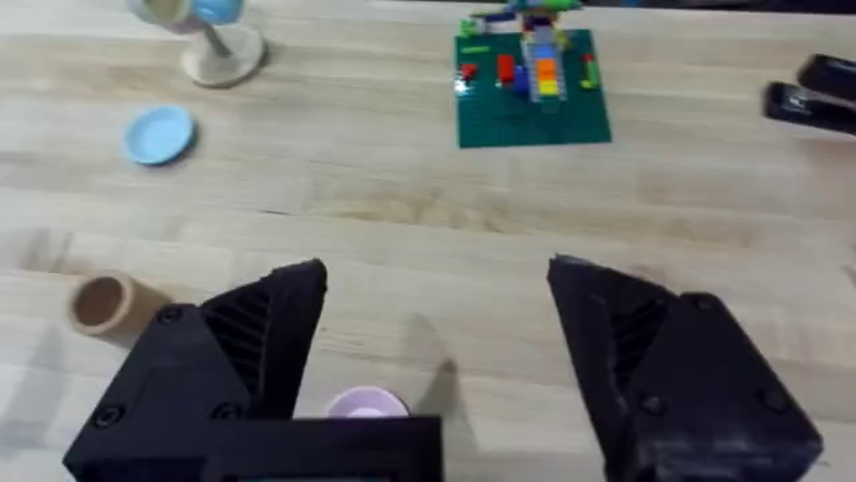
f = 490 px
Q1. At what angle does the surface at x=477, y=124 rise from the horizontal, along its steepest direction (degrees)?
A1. 2 degrees

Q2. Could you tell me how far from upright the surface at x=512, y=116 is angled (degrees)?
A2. 89 degrees

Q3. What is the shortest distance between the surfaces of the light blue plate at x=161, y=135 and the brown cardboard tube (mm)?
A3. 148 millimetres

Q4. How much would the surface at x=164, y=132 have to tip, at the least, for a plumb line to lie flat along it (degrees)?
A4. 87 degrees

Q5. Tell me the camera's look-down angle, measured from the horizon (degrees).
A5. 65 degrees

